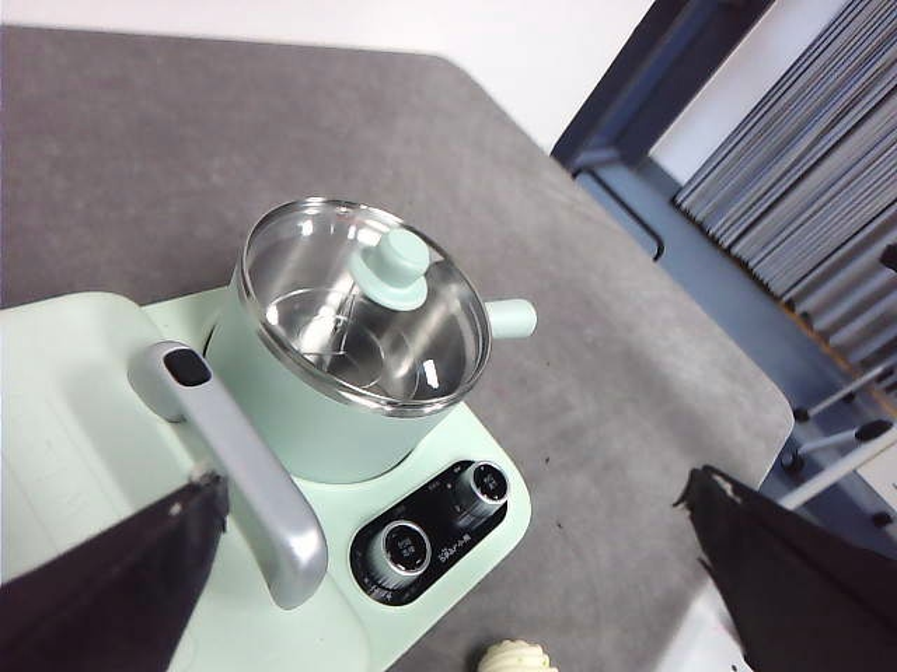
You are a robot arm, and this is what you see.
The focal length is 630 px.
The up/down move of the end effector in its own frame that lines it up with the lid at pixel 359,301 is 4.4 centimetres down.
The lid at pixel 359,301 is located 27.3 centimetres from the end effector's fingertips.
